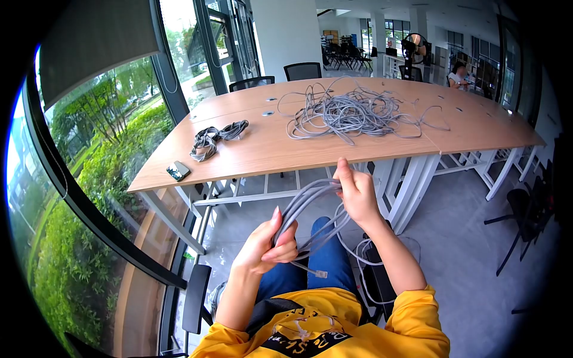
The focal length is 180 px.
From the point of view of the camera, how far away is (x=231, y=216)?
158.8 centimetres

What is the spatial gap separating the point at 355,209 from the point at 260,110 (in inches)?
36.38

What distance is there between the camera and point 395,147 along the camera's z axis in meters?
0.59

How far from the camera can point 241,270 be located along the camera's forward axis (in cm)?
24.9

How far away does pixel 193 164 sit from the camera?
69.2 cm

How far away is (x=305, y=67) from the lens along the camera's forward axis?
6.742ft

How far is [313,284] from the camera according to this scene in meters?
0.52

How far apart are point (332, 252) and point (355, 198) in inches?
15.51

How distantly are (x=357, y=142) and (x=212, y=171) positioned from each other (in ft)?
1.78

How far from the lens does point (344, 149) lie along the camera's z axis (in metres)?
0.62

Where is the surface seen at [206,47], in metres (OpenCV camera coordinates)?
(-1.114, -1.827, 1.879)

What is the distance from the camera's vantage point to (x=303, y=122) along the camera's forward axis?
777mm

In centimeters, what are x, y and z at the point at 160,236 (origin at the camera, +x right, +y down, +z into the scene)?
(-101.5, 46.1, 116.9)

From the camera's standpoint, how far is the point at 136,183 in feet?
2.14

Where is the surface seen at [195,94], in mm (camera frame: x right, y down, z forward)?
(-1795, -1652, 3001)

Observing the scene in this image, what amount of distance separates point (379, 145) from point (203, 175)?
651 mm

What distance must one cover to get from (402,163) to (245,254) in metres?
1.13

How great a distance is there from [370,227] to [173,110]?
1.55 meters
